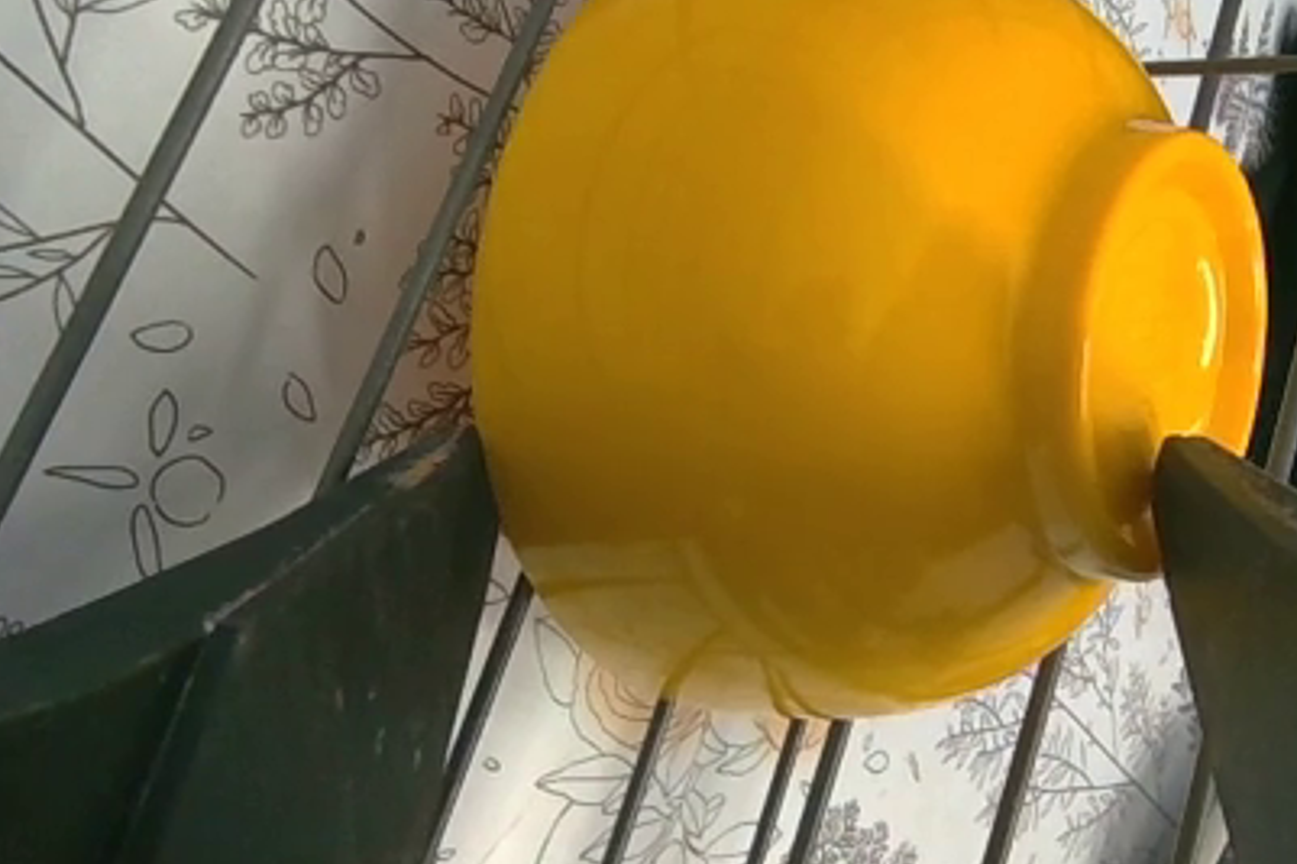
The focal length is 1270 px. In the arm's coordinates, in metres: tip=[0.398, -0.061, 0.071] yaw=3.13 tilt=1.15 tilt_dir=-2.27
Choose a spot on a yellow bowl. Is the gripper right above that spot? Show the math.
Yellow bowl: pixel (865, 266)
Going straight down, the gripper lands at: (823, 466)
Gap right in the picture ≈ -0.019 m (as if seen from straight overhead; perspective puts the point's pixel right of the landing spot)
Gap up in the picture ≈ 0.025 m
Picture right, in the arm's axes = (cos(yaw), sin(yaw)) = (cos(3.13), sin(3.13)) = (-1.000, 0.012)
Picture up, in the arm's axes = (-sin(yaw), cos(yaw)) = (-0.012, -1.000)
Move = gap right × picture right + gap up × picture up = -0.019 × (-1.000, 0.012) + 0.025 × (-0.012, -1.000) = (0.019, -0.025) m
Goal = tip + move = (0.398, -0.061) + (0.019, -0.025) = (0.417, -0.086) m
Distance to move = √(0.019² + (-0.025)²) = 0.031 m
Lined up (within 0.02 m)? 0.031 ≥ 0.02, so no
